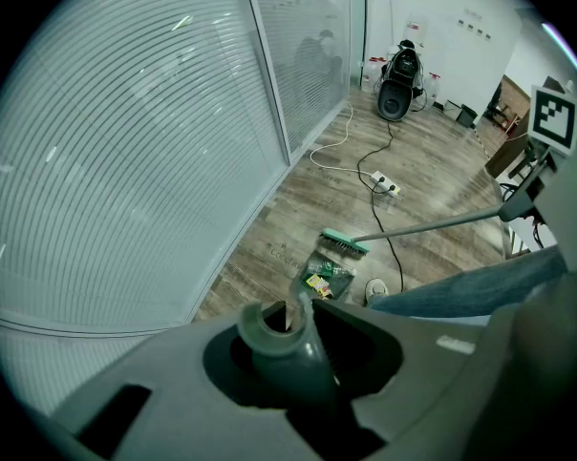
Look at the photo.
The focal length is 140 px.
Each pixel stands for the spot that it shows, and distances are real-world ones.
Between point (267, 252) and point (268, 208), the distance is 27.9 centimetres.
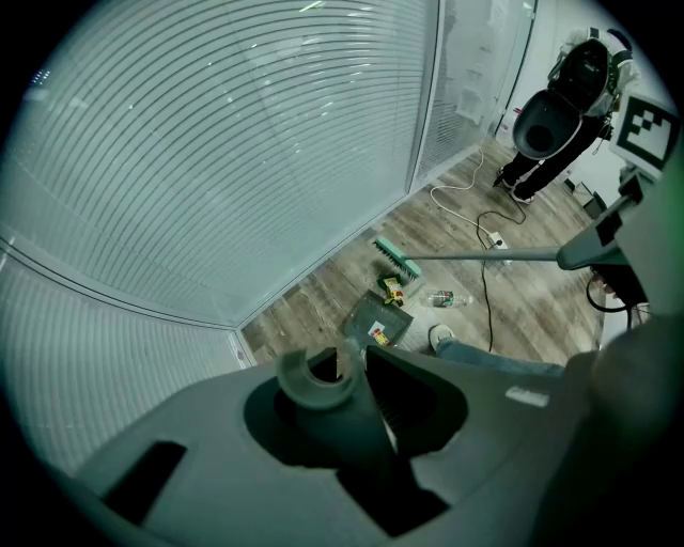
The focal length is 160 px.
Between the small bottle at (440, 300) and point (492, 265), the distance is 42.7 centimetres.
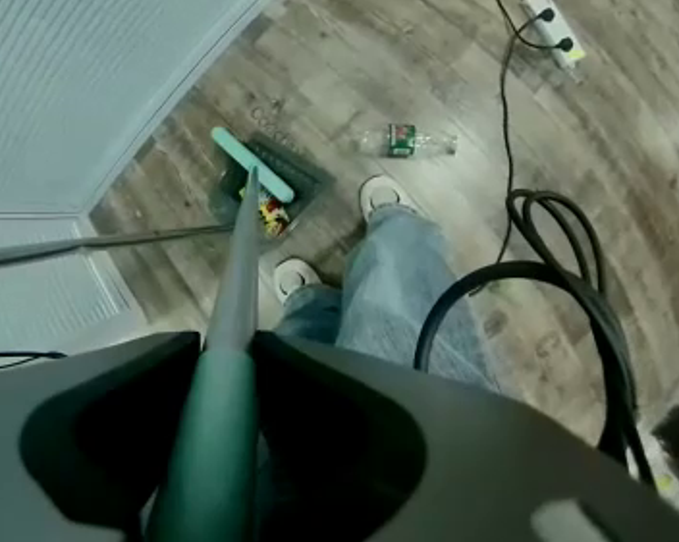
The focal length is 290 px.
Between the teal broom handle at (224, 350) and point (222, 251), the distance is 70.1 centimetres.
